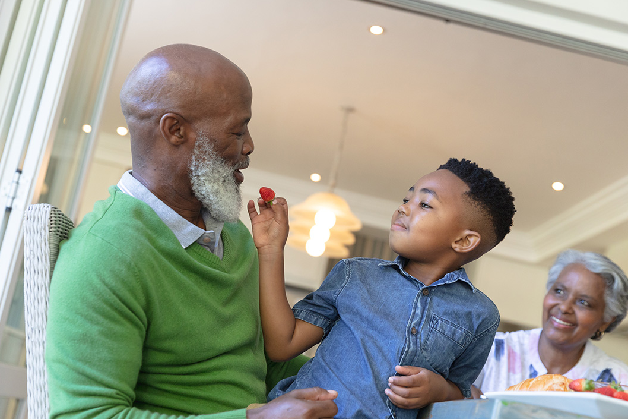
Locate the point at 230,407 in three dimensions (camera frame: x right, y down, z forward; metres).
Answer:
(-0.15, 0.35, 1.15)

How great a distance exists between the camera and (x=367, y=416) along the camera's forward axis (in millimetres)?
1186

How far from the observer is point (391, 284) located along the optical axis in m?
1.33

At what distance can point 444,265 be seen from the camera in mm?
1383

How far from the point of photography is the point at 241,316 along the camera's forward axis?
1.21 meters

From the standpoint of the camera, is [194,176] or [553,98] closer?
[194,176]

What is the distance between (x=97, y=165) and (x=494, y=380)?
5.04 meters

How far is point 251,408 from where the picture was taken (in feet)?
3.72

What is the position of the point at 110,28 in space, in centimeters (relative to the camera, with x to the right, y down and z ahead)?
(-63, -56, 203)

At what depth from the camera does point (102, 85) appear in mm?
2027

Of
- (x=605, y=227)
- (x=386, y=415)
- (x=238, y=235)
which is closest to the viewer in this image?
(x=386, y=415)

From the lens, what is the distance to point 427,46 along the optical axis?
367 centimetres

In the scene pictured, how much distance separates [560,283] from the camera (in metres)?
2.53

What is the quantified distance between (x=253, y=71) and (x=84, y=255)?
11.4ft

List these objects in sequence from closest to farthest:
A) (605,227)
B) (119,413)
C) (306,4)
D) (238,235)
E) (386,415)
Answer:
(119,413) < (386,415) < (238,235) < (306,4) < (605,227)

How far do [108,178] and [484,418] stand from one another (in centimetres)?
609

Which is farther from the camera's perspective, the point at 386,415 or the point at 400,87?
the point at 400,87

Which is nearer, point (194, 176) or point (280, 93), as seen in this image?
point (194, 176)

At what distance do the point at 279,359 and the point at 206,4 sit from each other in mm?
2766

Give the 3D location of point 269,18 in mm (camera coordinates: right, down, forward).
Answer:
(-248, -1070, 3673)

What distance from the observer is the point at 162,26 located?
3.99 metres

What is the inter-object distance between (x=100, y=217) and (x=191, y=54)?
0.35m

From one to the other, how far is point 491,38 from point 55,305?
301 cm
